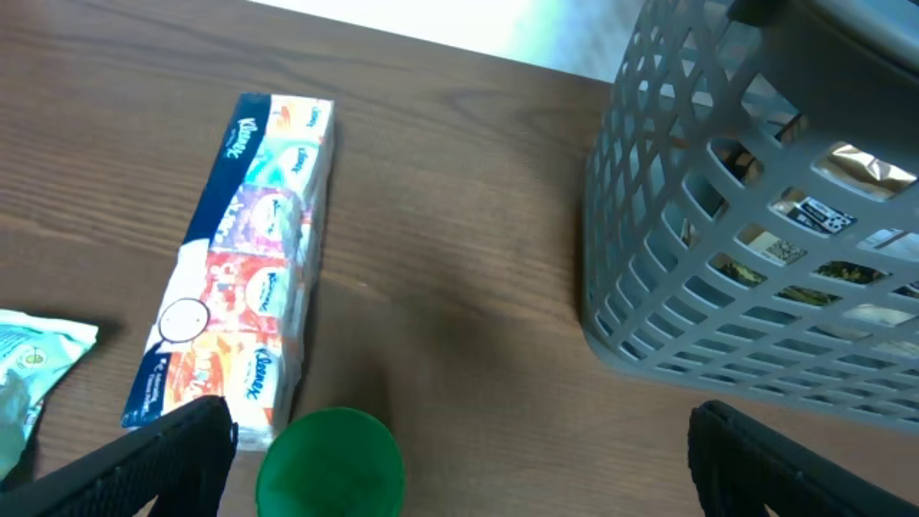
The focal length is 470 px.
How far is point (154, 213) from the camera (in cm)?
36.3
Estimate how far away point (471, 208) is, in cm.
41.9
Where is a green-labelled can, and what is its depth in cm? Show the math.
Position in the image: (333, 471)
Opposite edges: (263, 462), (401, 462)
Apparent size = 401 - 263 = 138 px
True size ≈ 6.1 cm
Distance from the camera = focal length * true size / apparent size = 470 * 6.1 / 138 = 20.8 cm
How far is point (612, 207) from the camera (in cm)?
30.9
